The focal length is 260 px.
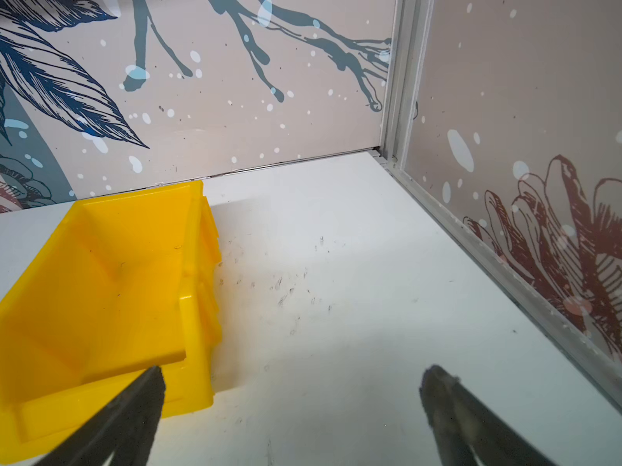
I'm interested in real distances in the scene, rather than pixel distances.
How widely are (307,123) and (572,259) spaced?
1.240ft

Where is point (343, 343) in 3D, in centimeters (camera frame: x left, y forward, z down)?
(-2.5, 21.2, 8.2)

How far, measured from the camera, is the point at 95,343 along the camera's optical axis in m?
0.208

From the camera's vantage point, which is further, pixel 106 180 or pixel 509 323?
pixel 106 180

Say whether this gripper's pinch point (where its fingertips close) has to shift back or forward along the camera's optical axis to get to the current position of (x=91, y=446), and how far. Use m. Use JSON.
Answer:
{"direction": "back", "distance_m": 0.035}

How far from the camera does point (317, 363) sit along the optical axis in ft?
0.659

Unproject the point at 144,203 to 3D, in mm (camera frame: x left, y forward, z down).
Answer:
(162, 244, -27)

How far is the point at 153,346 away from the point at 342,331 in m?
0.156

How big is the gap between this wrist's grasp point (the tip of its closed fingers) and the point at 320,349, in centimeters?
12.1

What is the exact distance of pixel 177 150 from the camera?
0.430 m

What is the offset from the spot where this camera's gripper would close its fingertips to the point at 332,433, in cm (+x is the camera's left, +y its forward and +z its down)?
(-2.0, 7.5, 7.0)

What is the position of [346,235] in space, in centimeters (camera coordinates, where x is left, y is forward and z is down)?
(-4.0, 30.6, 0.2)

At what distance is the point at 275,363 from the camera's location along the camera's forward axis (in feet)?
0.660

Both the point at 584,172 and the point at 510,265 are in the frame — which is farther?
the point at 510,265

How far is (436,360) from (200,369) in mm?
167

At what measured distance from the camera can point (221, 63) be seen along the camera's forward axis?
1.245 feet

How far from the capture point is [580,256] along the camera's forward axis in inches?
9.90

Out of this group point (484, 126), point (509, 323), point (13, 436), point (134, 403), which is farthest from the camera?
point (484, 126)

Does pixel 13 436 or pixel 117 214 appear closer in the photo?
pixel 13 436

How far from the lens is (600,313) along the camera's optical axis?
0.809 ft

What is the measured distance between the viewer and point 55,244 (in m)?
0.190

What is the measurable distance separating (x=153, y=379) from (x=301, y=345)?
0.456ft

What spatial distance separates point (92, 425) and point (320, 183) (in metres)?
0.355

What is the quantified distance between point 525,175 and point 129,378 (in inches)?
15.03

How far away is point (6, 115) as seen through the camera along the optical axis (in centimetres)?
34.7

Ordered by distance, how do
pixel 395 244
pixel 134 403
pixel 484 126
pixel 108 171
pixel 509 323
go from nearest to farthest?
pixel 134 403, pixel 509 323, pixel 395 244, pixel 484 126, pixel 108 171

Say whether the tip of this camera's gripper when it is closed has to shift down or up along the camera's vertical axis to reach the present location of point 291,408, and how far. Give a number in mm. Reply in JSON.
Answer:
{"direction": "down", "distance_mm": 63}
